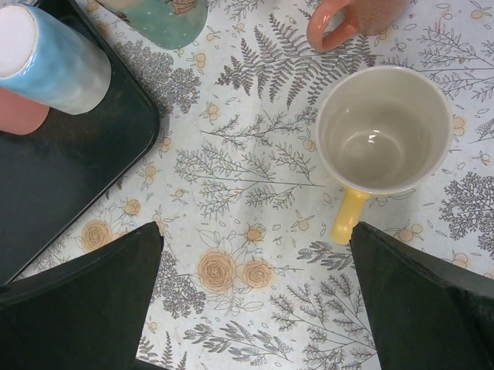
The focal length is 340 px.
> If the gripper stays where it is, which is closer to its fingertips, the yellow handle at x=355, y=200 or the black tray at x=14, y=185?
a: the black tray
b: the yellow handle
b
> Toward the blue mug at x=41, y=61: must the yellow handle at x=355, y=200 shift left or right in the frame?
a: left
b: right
a
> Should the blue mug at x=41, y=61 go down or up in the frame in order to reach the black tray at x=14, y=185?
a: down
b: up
a
